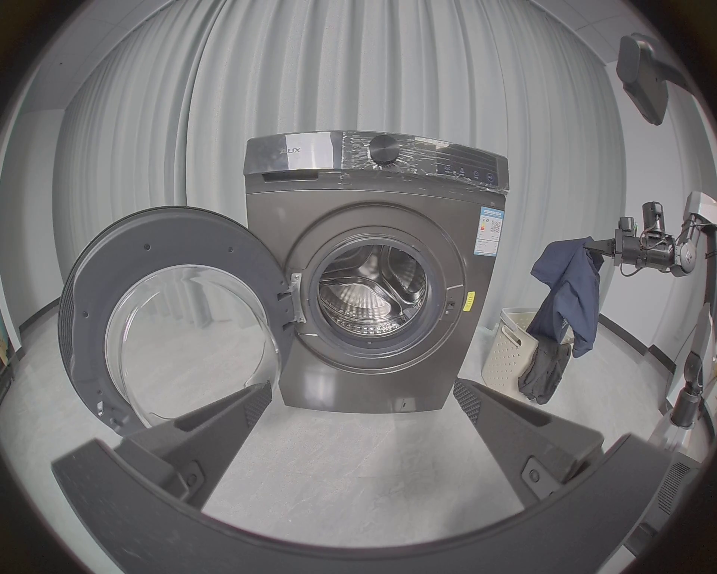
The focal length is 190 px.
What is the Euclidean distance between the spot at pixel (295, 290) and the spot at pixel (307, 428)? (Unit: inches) That's roughly 19 inches.
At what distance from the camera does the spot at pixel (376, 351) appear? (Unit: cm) 51 centimetres.
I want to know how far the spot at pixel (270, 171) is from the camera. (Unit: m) It's about 0.33 metres away.
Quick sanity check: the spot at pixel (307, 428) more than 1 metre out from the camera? nope
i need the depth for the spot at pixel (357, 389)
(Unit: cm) Estimated at 57 centimetres.
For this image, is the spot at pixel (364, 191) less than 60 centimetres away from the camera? yep
